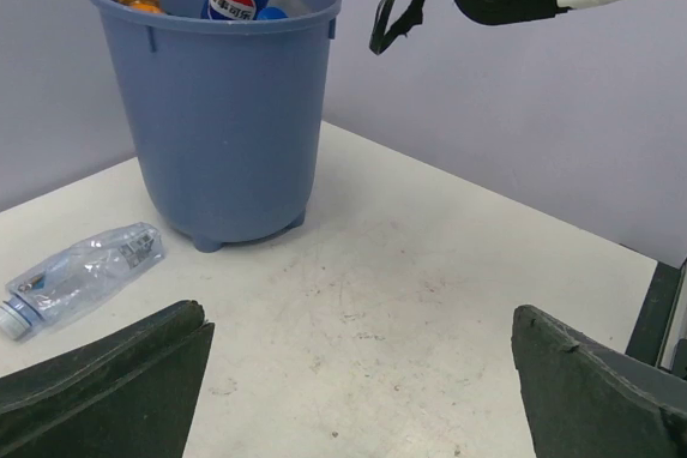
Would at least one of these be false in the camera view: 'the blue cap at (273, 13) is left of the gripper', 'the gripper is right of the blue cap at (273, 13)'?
No.
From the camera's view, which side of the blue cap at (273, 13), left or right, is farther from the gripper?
Left.
